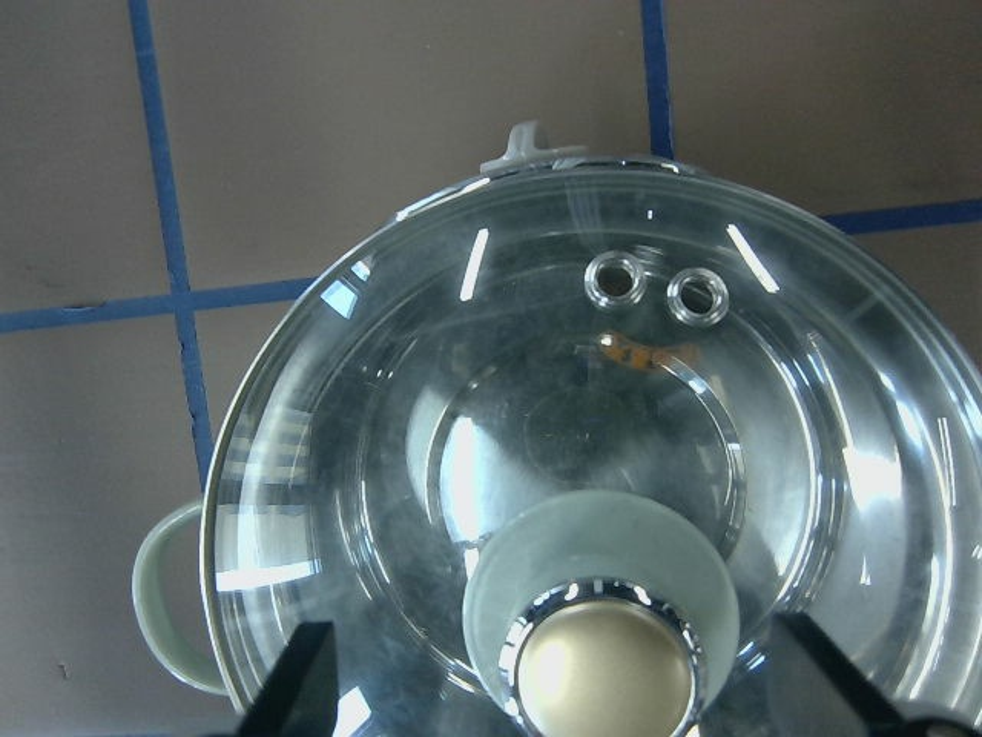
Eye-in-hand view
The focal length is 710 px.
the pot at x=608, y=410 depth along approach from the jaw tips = 13.6 centimeters
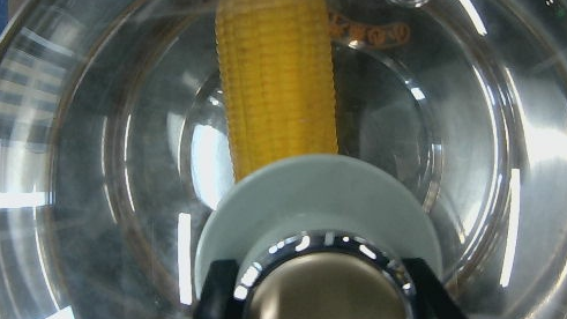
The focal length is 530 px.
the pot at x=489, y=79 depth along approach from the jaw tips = 7.7 centimeters
